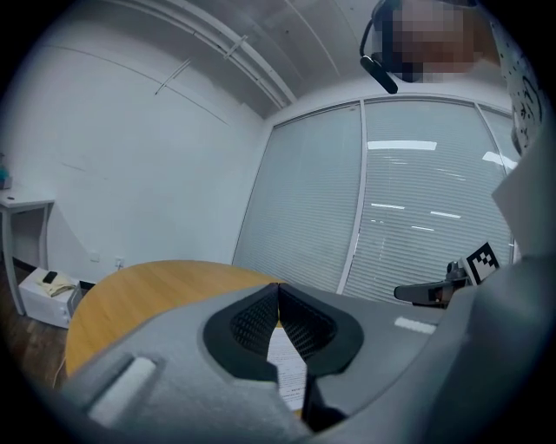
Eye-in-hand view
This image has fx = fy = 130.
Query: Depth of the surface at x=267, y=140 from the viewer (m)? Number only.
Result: 1.554
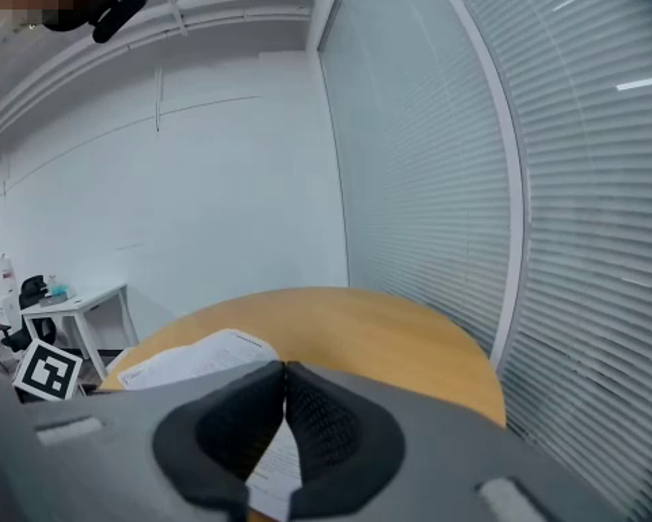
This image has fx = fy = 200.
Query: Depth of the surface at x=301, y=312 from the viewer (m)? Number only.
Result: 0.727
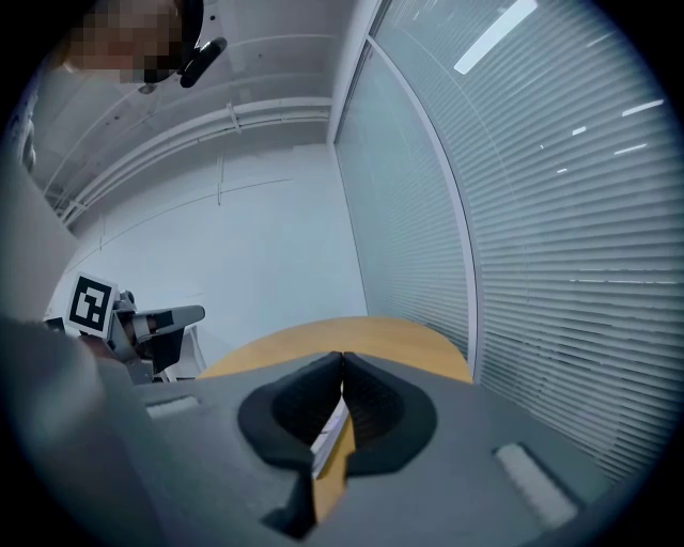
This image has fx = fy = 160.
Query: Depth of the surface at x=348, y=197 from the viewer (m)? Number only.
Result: 1.450
